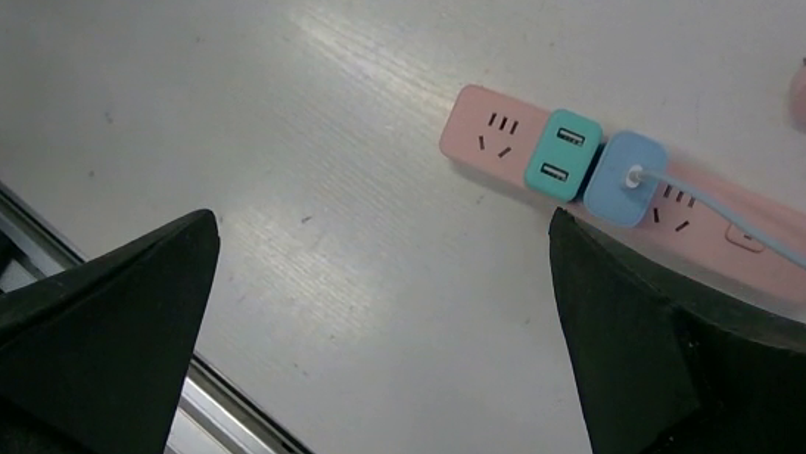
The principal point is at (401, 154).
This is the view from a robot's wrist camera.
### Estimate the offset from the camera to the pink power strip in centimetres, expressed along x forward, y left, z up.
32.2, -5.1, 1.1

### If the camera's axes are x forward, y left, z up, what are the coordinates of the teal plug relative to the camera, in centimetres?
26.9, -7.9, 0.6

